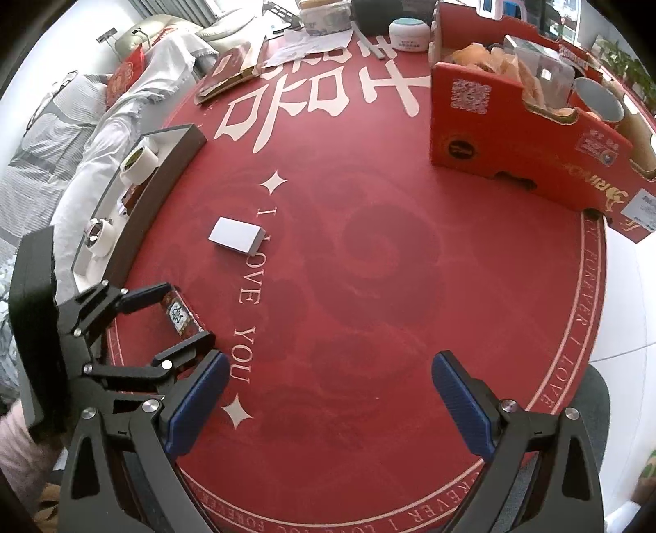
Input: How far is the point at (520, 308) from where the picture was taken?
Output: 5.1in
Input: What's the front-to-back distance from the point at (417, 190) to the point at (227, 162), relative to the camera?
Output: 2.7in
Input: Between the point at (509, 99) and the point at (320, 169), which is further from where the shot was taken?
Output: the point at (320, 169)
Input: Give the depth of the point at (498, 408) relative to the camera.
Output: 2.5in
